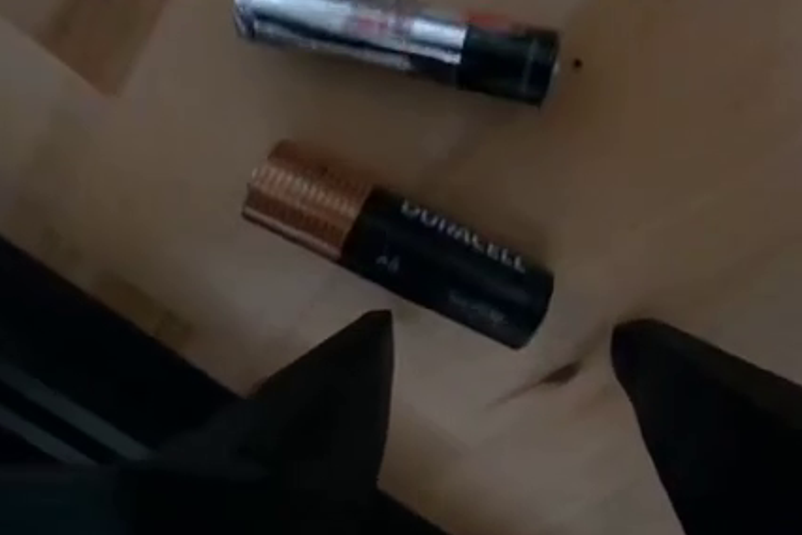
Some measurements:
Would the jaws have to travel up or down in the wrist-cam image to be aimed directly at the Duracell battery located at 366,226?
up
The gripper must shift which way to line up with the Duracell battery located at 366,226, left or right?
left
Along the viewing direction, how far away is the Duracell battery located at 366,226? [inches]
approx. 3.4 inches
